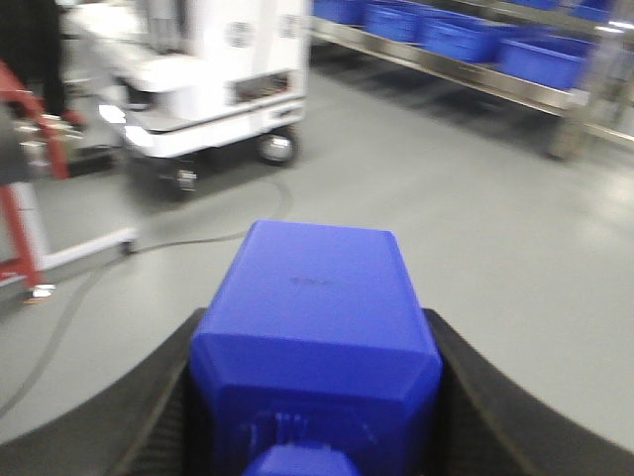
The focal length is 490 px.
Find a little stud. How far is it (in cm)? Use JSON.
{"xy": [288, 461], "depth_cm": 7.8}
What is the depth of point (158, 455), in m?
0.07
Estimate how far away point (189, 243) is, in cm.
178.2
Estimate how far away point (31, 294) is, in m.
1.53
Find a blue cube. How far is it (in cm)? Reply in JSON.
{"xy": [315, 288], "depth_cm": 11.1}
